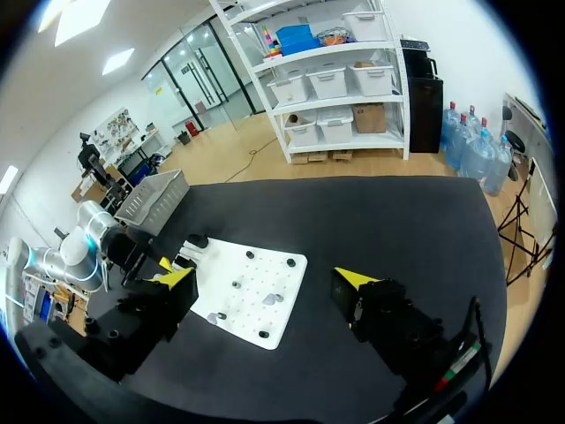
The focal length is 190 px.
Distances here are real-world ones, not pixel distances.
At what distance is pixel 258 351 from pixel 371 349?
0.518 ft

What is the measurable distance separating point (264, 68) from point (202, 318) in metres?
1.568

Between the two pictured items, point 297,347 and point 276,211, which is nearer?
point 297,347

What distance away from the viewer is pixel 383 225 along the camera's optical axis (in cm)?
27.2

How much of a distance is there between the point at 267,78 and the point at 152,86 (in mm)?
3263

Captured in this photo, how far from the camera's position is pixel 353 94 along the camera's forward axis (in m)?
1.129

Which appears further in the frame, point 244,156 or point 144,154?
point 144,154

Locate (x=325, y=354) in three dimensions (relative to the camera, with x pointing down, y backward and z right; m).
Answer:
(0.194, -0.179, 0.071)

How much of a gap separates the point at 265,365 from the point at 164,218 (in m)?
0.510

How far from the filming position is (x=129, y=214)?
655 millimetres

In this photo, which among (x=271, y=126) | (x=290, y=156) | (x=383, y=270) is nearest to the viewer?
(x=383, y=270)

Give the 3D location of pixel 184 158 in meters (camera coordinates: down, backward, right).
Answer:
(-0.936, -3.301, -1.708)

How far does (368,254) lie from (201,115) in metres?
4.656

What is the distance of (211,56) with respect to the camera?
100.09 inches

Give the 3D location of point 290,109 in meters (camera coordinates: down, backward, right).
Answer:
(-0.784, -1.374, 0.152)

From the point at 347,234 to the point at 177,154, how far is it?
4.352 meters

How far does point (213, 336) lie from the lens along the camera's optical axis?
0.246 metres

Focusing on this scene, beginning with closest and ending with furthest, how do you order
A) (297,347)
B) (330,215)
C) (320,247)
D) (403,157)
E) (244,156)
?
(297,347) < (320,247) < (330,215) < (403,157) < (244,156)

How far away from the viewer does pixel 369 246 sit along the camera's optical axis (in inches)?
10.23

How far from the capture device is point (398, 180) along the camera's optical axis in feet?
1.040

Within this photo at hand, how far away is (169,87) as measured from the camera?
3.432 metres

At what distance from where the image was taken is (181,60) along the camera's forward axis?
9.443 feet

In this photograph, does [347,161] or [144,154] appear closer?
[347,161]
